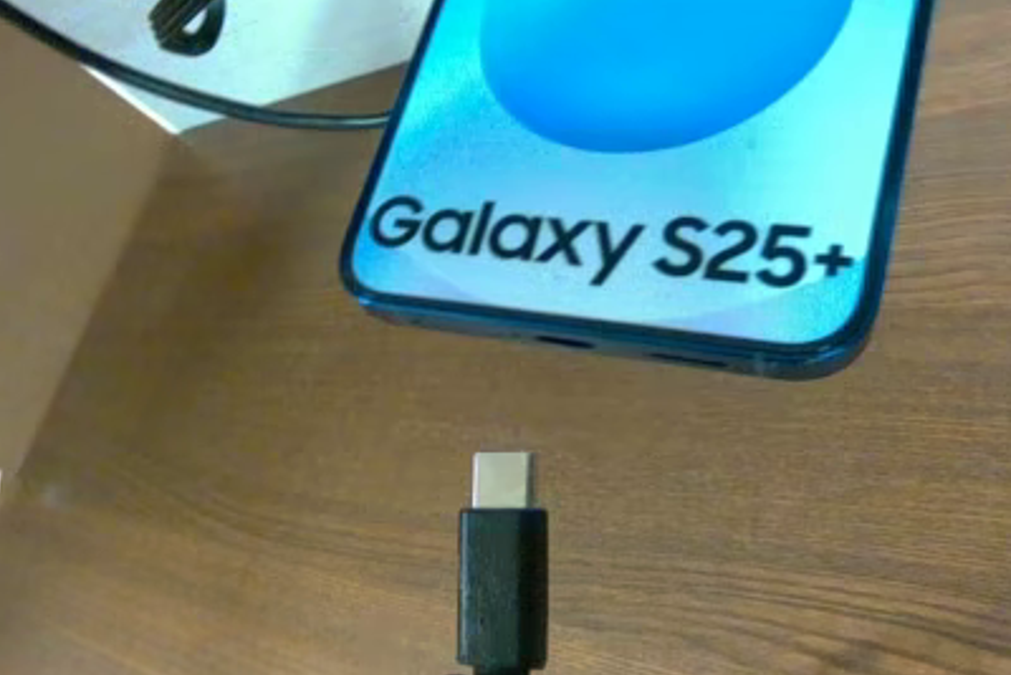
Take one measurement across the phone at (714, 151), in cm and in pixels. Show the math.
Physical span ~ 7.4 cm
Edges: (397, 106), (900, 178)
Span in pixels = sqrt((900 - 397)**2 + (178 - 106)**2) = 508 px
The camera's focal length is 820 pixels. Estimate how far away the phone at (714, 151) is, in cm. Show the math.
Distance = focal length * physical span / span in pixels = 820 * 7.4 / 508 = 11.9 cm
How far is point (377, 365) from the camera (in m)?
0.56
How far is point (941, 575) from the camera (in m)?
0.31
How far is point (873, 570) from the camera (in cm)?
32.7
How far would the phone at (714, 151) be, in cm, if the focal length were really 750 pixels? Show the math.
Distance = focal length * physical span / span in pixels = 750 * 7.4 / 508 = 10.9 cm
